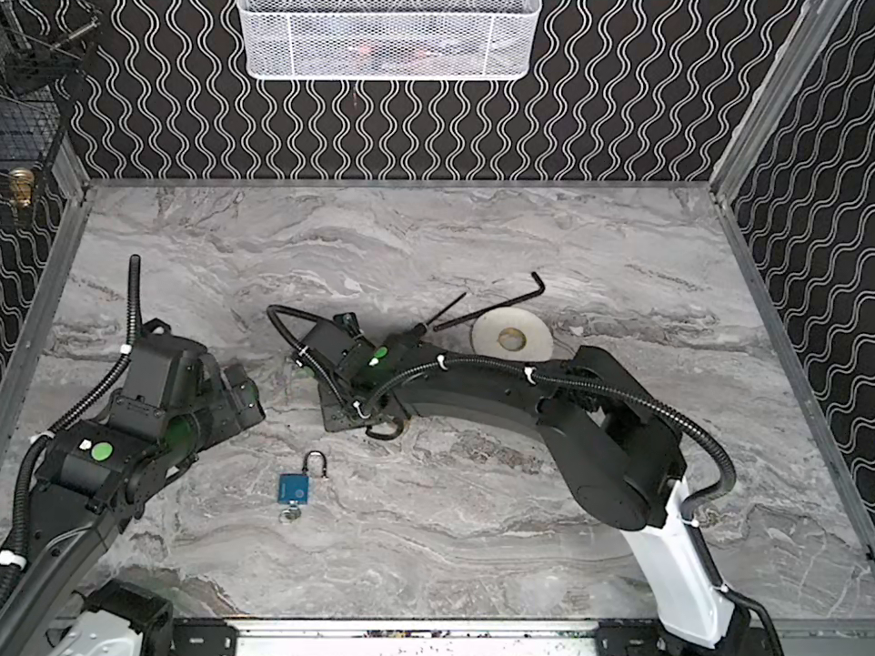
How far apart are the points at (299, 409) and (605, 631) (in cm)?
45.9
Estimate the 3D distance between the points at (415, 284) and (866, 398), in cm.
63.4
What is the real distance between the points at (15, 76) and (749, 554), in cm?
114.2
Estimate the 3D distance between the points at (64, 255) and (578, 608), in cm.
93.1
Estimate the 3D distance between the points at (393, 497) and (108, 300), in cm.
53.5
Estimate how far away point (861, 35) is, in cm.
92.1
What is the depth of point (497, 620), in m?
0.791
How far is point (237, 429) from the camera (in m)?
0.698
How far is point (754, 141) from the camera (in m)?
1.151
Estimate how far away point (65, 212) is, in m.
1.252
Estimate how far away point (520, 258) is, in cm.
112.2
